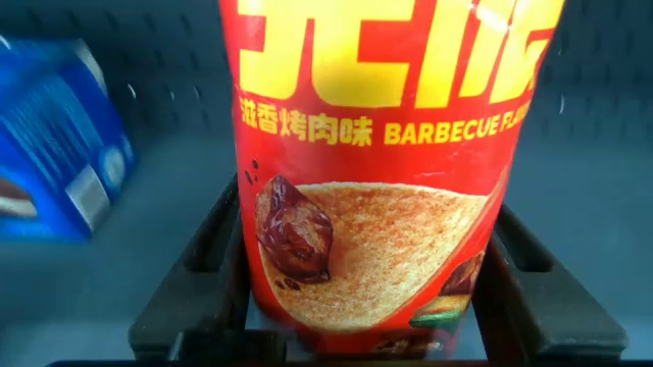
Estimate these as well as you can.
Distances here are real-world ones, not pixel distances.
Q1. How far is the spot at (x=581, y=94) located from the spot at (x=334, y=297)? Answer in a sentence.
A1. As the crow flies, the spot at (x=581, y=94) to the spot at (x=334, y=297) is 0.309 m.

Q2. need distance the spot at (x=294, y=184) to the spot at (x=329, y=166)
Answer in a sentence.
A2. The spot at (x=294, y=184) and the spot at (x=329, y=166) are 0.009 m apart.

Q3. Which one is more in the foreground, the spot at (x=329, y=166) or the spot at (x=405, y=344)? Answer in a sentence.
A3. Comparing how far the spot at (x=329, y=166) and the spot at (x=405, y=344) are from the camera, the nearer is the spot at (x=329, y=166).

